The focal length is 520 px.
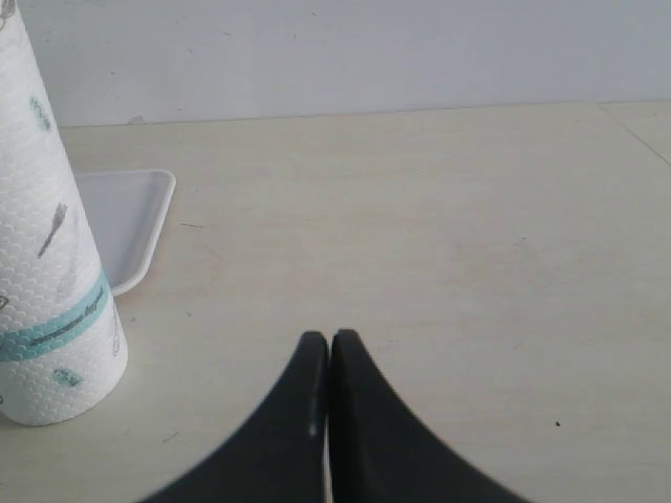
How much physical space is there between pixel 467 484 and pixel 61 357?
28.3 cm

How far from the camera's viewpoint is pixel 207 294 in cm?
40.4

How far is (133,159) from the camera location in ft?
1.972

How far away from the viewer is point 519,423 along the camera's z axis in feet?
0.989

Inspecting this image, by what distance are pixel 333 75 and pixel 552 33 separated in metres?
0.271

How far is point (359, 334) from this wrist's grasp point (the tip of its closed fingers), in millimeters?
245

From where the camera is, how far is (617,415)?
304 mm

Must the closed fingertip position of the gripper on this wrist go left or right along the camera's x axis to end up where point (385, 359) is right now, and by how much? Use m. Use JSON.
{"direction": "right", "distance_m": 0.034}

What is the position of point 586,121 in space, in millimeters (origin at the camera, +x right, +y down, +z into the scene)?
(311, -134, 643)

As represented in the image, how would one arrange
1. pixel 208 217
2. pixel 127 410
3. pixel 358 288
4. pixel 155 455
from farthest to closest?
pixel 208 217, pixel 358 288, pixel 127 410, pixel 155 455

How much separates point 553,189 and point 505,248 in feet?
0.392

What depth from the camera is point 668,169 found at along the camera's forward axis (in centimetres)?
53.8

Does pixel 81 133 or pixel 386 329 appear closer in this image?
pixel 386 329

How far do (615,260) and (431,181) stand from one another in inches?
7.34

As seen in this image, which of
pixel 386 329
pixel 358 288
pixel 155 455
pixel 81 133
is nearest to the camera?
pixel 155 455

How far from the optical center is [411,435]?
0.249 feet

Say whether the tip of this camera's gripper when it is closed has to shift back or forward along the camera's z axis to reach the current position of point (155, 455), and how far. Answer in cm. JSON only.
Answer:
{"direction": "forward", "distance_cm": 17.3}

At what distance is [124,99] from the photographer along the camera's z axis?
66.3 centimetres

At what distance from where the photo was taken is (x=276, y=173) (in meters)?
0.562

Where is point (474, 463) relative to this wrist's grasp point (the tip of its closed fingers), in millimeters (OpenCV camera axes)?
(76, 95, 162)

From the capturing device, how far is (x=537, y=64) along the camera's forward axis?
660 millimetres

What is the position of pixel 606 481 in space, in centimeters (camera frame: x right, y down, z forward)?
(14.2, 13.1, 27.1)

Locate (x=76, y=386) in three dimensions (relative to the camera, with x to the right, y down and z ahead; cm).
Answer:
(-15.1, 9.2, 30.5)

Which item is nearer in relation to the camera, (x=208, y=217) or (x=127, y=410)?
(x=127, y=410)

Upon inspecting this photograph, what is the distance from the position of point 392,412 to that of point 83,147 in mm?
646

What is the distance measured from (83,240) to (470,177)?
0.383 metres

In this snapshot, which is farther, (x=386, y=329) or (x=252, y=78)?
(x=252, y=78)
